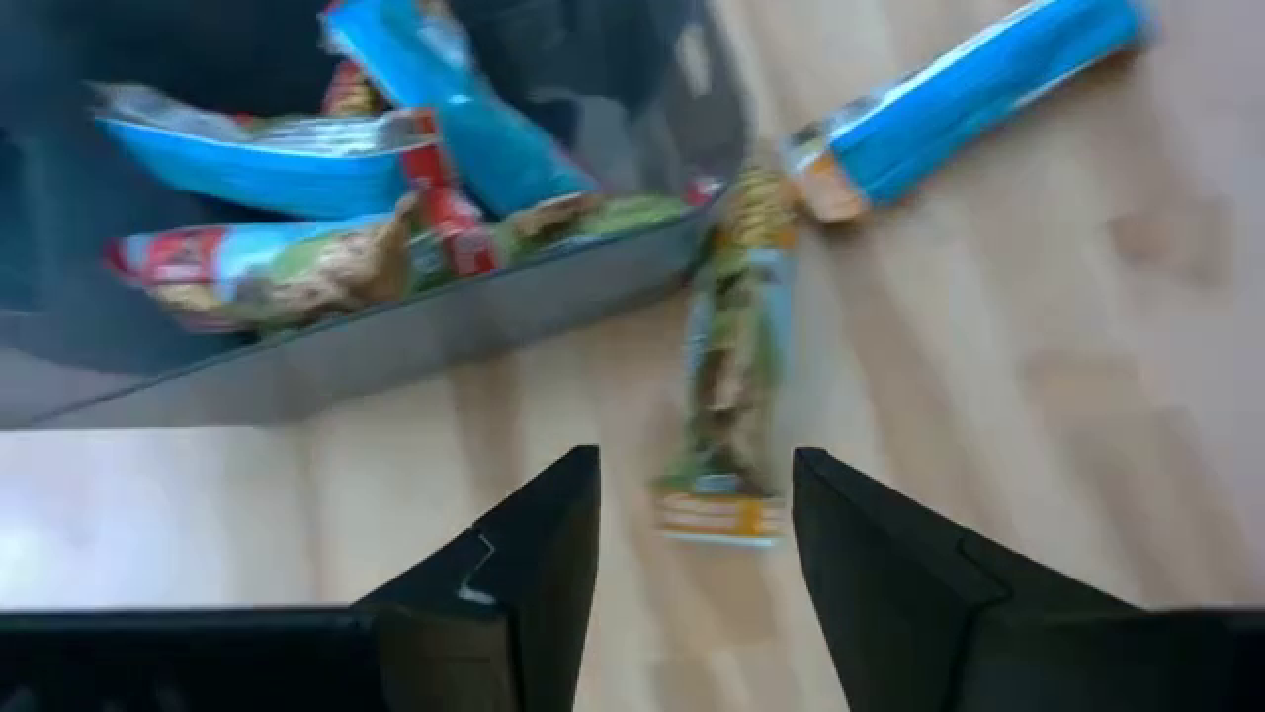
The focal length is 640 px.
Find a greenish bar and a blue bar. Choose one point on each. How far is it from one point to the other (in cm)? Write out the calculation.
Greenish bar: at (736, 376), depth ≈ 18.2 cm
Blue bar: at (971, 99), depth ≈ 19.7 cm
Gap across the image ≈ 11.4 cm
Depth gap = 19.7 − 18.2 = 1.5 cm
Distance = √(gap across the image² + depth gap²) = √(11.4² + 1.5²) = 11.5 cm
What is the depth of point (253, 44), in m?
0.219
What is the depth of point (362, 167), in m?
0.170
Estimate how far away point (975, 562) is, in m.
0.066
